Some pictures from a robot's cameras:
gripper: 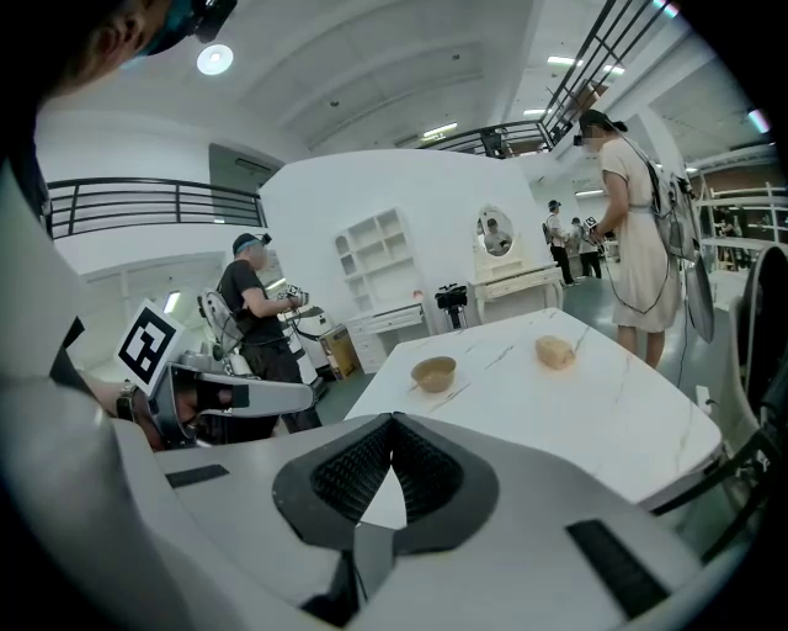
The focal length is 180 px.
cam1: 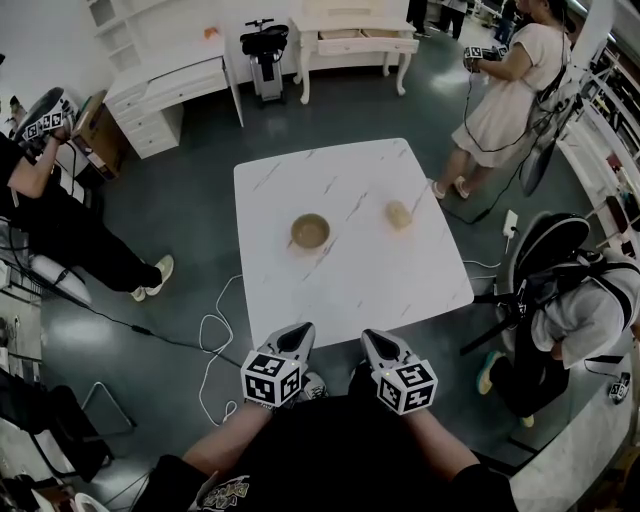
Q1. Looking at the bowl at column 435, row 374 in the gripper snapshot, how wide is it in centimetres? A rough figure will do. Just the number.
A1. 11

